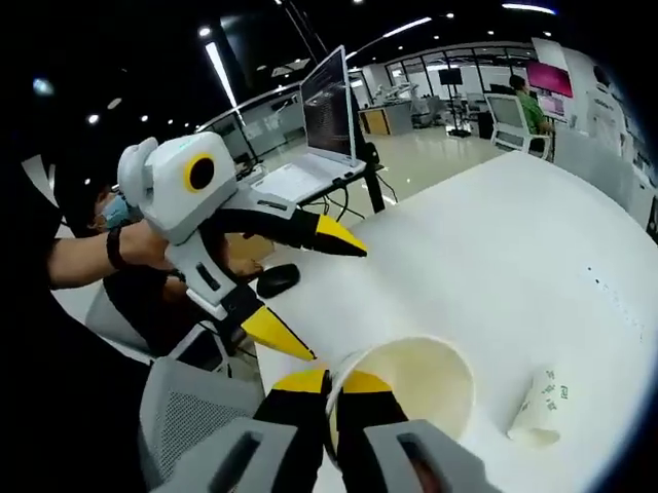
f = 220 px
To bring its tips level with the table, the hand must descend 15.5 cm.
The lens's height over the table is 27.8 cm.
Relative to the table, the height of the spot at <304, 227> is 19.6 cm.
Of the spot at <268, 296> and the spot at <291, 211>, the spot at <291, 211> is higher.
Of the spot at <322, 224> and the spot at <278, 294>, the spot at <278, 294> is lower.
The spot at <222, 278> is 21.0 cm above the table.
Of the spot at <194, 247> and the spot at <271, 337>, the spot at <271, 337> is lower.
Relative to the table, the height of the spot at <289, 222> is 20.4 cm.
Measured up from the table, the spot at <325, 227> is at 18.9 cm.
